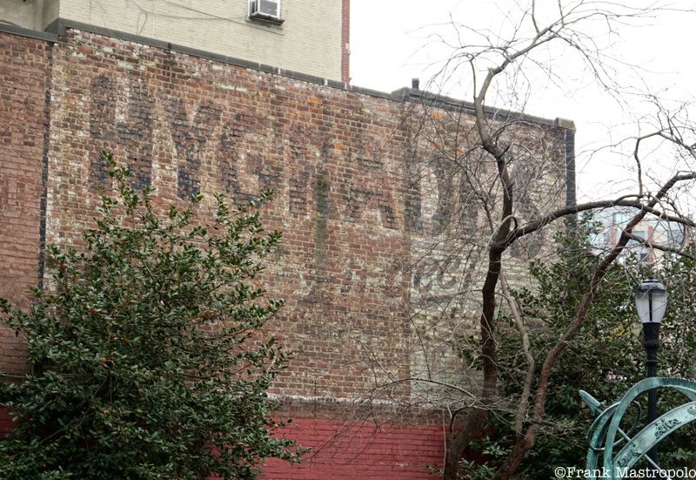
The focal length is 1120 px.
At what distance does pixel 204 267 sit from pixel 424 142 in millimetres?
5724

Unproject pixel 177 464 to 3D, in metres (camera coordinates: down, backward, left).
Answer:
(2.89, -14.42, 2.20)

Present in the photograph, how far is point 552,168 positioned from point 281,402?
6.92 m

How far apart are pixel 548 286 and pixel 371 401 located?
3.93m

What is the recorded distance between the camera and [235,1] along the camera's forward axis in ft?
81.4

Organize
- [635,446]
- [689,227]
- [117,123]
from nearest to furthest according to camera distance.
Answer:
[635,446], [689,227], [117,123]

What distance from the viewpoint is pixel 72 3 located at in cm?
2253

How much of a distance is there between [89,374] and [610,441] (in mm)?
6688

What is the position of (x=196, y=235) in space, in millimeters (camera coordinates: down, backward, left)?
(-61, -15828, 2142)

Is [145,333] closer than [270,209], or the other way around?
[145,333]

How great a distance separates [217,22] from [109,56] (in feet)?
26.0

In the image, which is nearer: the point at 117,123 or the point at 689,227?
the point at 689,227

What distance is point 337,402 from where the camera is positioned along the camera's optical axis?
1770 centimetres

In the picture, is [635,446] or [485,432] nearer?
[635,446]

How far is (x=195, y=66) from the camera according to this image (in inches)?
689

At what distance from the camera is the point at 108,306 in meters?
14.3

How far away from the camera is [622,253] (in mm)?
18062

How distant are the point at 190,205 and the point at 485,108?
276 inches

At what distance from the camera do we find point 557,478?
16078mm

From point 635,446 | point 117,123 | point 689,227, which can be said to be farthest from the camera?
point 117,123

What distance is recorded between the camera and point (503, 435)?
60.1 ft

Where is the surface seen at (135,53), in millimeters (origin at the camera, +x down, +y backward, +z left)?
(-2824, -17016, 3227)

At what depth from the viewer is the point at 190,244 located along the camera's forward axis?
591 inches
